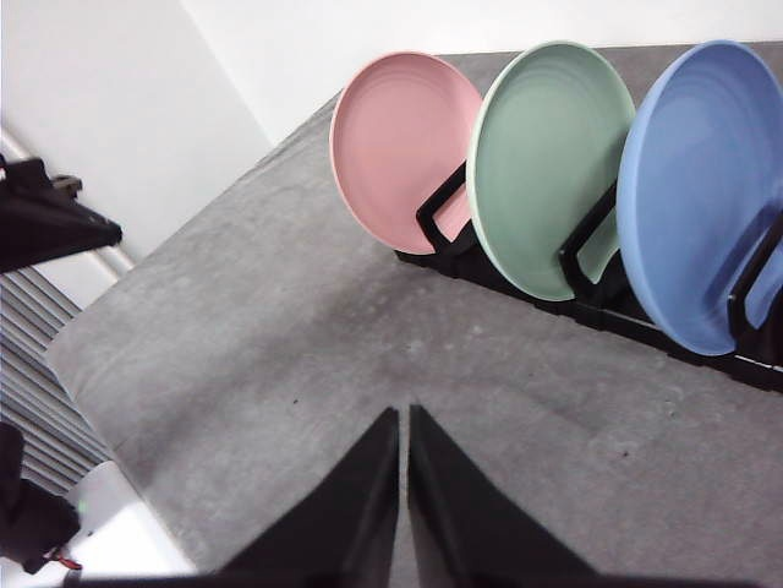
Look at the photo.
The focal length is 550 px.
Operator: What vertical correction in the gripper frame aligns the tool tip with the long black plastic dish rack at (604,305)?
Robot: Down by 9.9 centimeters.
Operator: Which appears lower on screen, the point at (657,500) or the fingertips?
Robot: The point at (657,500).
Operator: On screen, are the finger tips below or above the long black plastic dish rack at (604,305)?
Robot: Below.
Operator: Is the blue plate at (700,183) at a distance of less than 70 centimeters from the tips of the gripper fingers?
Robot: Yep.
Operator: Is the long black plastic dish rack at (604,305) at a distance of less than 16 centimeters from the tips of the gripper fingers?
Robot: Nope.
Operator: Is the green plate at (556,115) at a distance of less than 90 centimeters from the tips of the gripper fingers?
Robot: Yep.
